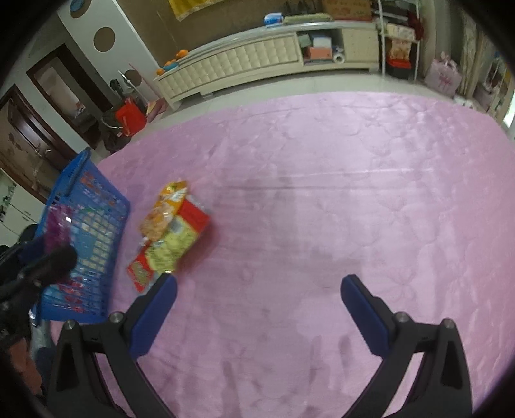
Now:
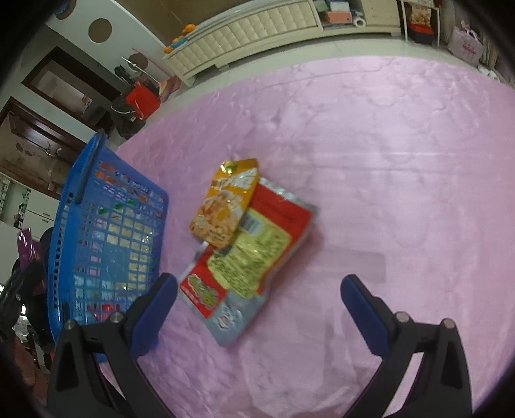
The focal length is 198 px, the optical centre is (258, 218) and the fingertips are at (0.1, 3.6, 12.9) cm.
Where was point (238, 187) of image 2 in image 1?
[173, 200]
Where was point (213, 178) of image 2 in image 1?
[161, 193]
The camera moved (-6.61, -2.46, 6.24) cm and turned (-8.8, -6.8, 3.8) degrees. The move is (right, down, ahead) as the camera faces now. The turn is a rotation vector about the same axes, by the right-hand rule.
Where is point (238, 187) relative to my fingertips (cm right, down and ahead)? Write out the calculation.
Match in image 1: (173, 200)
Lens distortion: too large to triangulate
Depth by eye ≈ 18.4 cm
Right of the camera = (x - centre x) × depth / focal length = (238 - 258) × 18.4 / 198 = -1.9 cm
Down from the camera = (y - centre y) × depth / focal length = (187 - 218) × 18.4 / 198 = -2.9 cm
Offset = (right, down, depth) - fingertips = (-1.9, -2.9, 18.4) - (0.1, 3.6, 12.9) = (-2.0, -6.5, 5.5) cm
Between the fingers? no
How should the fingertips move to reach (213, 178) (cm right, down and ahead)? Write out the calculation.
Match in image 1: (161, 193)
Lens distortion: too large to triangulate
Depth by eye ≈ 20.6 cm
Right of the camera ≈ -4.8 cm
Down from the camera ≈ -4.3 cm
Offset = (right, down, depth) - fingertips = (-4.8, -4.3, 20.6) - (0.1, 3.6, 12.9) = (-4.9, -7.9, 7.7) cm
Between the fingers? no
